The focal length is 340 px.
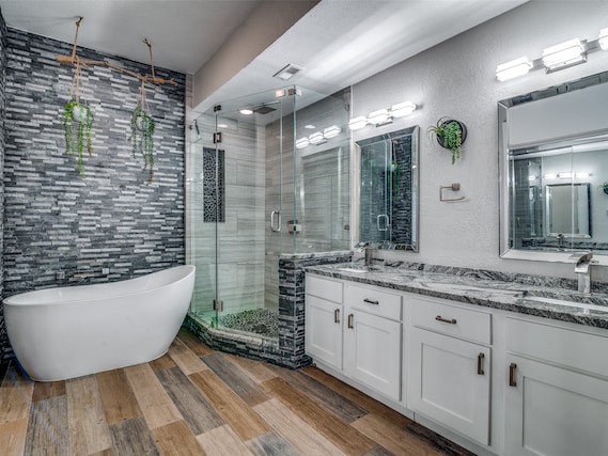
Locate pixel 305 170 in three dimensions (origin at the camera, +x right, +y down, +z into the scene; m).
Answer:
(0.01, -0.53, 3.10)

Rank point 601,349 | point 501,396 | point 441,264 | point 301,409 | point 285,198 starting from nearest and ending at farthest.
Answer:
point 601,349 < point 501,396 < point 301,409 < point 441,264 < point 285,198

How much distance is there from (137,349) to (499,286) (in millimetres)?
2737

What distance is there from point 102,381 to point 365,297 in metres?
2.08

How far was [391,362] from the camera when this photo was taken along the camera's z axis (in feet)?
6.96

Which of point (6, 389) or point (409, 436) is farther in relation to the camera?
point (6, 389)

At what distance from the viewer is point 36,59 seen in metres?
3.03

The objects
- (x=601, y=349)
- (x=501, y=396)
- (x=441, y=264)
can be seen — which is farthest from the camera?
(x=441, y=264)

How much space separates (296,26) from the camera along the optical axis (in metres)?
2.29

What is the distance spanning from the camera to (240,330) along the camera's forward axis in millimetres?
3140

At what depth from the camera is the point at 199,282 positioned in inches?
145

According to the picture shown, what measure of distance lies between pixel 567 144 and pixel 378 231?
145cm

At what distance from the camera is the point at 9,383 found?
247cm

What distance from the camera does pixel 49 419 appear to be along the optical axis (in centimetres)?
204

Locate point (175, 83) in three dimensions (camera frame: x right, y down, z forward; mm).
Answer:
(-1423, -1601, 3716)

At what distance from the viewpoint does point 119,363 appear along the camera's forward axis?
272cm

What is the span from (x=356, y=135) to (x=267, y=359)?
7.19 ft

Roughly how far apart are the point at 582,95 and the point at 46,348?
381 centimetres

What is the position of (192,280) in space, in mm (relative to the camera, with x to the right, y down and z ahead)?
(-1056, 497, 3184)

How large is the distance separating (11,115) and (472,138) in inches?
150

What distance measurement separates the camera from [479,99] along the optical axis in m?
2.33

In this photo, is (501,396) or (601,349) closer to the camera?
(601,349)
